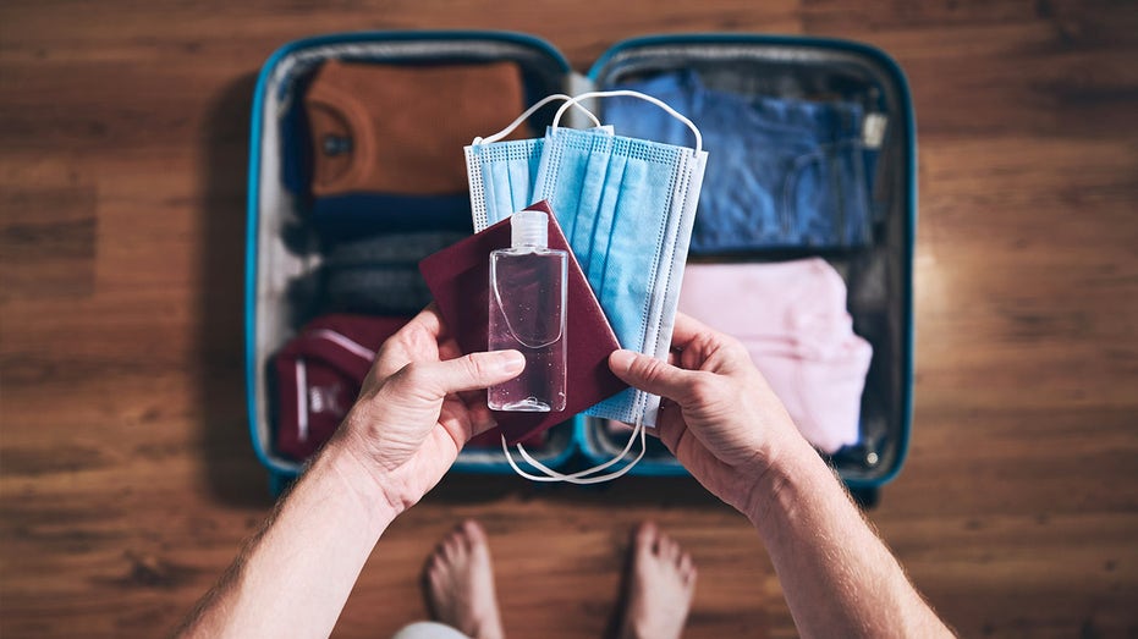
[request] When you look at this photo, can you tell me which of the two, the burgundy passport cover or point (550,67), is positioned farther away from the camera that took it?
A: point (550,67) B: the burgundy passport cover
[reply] A
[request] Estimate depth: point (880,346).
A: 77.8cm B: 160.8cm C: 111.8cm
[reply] A
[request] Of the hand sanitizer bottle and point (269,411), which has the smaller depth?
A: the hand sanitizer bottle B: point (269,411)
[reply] A
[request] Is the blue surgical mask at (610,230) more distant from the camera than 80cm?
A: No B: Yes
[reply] A
